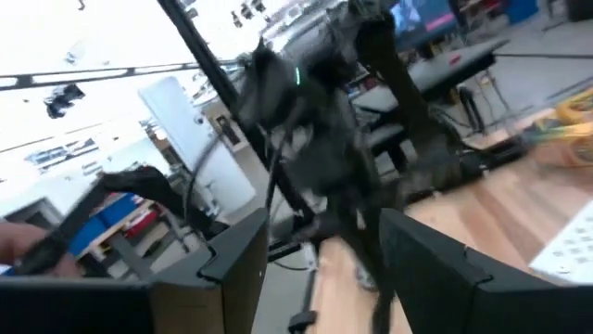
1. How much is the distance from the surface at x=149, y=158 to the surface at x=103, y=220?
Roughly 171 centimetres.
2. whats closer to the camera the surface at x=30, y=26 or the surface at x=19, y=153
The surface at x=30, y=26 sits closer.
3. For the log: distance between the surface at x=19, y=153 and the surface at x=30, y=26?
Roughly 178 centimetres.
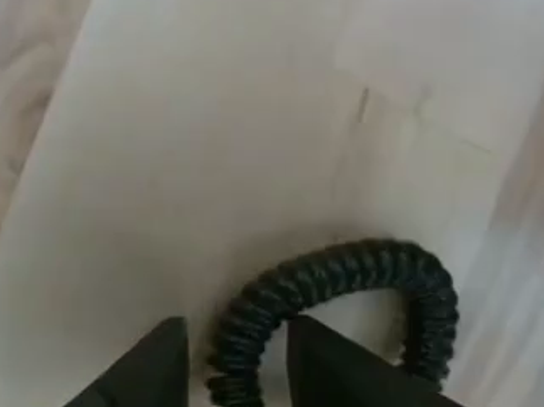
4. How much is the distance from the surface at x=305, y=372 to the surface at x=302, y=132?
Roughly 4 centimetres.
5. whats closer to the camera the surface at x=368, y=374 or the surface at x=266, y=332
The surface at x=368, y=374 sits closer.
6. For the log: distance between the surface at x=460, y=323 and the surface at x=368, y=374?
Roughly 6 centimetres.
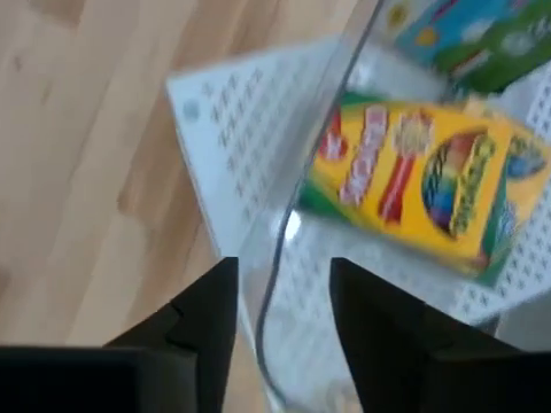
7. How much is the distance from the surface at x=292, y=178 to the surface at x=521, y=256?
Roughly 18 centimetres.
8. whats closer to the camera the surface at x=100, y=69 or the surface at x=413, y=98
The surface at x=413, y=98 sits closer.
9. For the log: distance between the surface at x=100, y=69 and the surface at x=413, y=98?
Roughly 27 centimetres.
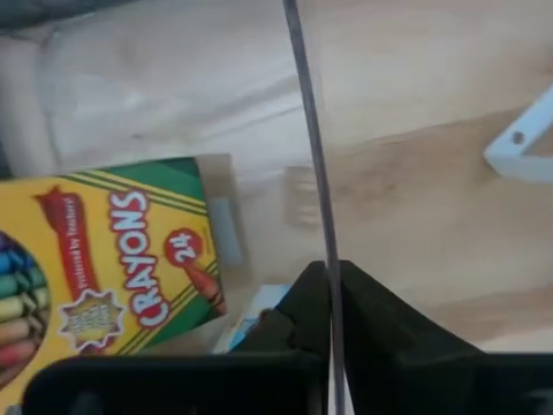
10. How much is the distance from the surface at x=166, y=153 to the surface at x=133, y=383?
Roughly 18 centimetres.
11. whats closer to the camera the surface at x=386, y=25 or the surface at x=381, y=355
The surface at x=381, y=355 sits closer.
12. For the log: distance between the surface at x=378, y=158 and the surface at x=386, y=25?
Roughly 7 centimetres.
